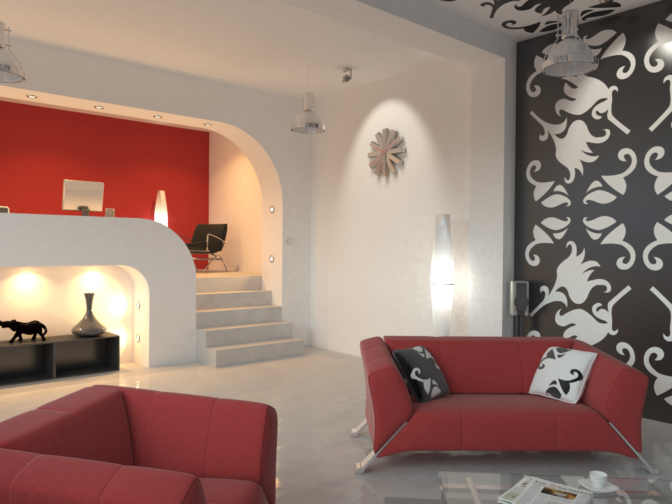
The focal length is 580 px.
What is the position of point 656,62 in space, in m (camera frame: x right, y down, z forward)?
(2.68, -1.59, 4.87)

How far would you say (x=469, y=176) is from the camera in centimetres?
629

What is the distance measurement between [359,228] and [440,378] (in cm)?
372

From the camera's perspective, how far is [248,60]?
650 centimetres

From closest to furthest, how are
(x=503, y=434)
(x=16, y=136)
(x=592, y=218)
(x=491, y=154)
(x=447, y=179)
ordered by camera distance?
(x=503, y=434), (x=592, y=218), (x=491, y=154), (x=447, y=179), (x=16, y=136)

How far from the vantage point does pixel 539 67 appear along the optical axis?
18.6ft

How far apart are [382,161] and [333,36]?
1.86 metres

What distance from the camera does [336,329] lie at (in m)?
7.93

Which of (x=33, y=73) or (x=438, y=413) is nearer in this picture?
(x=438, y=413)

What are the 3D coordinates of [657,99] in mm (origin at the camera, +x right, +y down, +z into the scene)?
(2687, -1273, 4857)

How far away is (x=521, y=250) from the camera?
5.81 metres

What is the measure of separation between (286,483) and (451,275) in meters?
3.12

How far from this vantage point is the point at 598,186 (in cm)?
523

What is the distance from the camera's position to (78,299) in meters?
6.71

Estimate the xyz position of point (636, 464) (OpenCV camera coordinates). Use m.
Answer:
(2.00, 1.41, 3.86)

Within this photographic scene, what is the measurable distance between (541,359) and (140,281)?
15.3 feet

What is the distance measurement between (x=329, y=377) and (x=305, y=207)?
9.15 feet

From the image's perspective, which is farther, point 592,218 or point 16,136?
point 16,136

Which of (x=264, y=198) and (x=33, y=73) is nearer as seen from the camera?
(x=33, y=73)

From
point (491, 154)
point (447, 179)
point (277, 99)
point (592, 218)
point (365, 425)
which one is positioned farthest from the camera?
point (277, 99)

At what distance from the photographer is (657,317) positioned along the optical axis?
485 centimetres

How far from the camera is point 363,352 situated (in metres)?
4.22

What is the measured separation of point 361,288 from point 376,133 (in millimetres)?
1992
